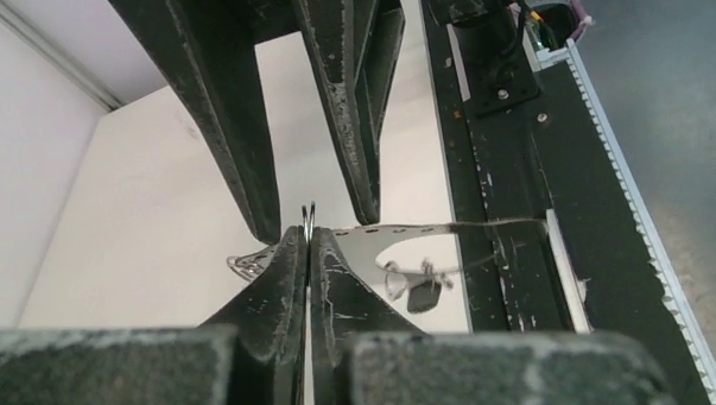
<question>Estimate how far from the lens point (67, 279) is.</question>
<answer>About 0.774 m.</answer>
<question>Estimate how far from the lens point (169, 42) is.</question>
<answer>About 0.127 m.</answer>
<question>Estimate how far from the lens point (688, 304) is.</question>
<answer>About 0.397 m.</answer>
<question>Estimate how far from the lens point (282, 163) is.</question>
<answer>About 0.694 m.</answer>
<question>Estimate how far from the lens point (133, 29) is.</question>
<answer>About 0.125 m.</answer>
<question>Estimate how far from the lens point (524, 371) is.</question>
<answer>About 0.034 m.</answer>
